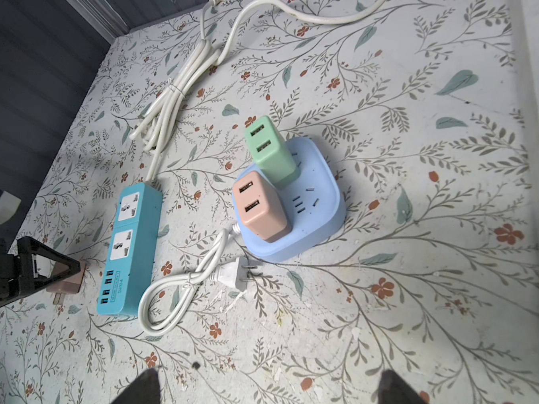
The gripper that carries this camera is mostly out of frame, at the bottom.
Depth-wise, along the approach, the pale blue square socket block located at (318, 216) lies in front of the fingers by 14 cm.
To center the green plug located at (271, 153) on the tool axis, the gripper moves 0 cm right and 4 cm up.
The lateral correction needed for the pale blue square socket block located at (318, 216) is to the right.
The depth of the green plug located at (271, 153) is 21 cm.
